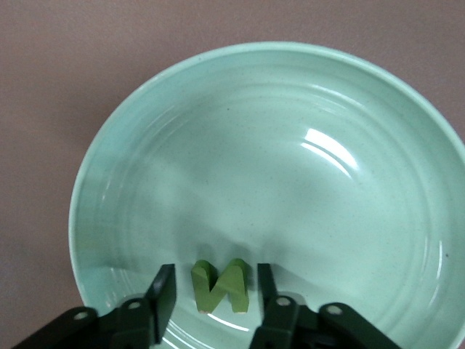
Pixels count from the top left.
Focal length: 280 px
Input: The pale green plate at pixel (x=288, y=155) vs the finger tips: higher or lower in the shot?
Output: higher
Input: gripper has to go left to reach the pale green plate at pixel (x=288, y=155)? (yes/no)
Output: no
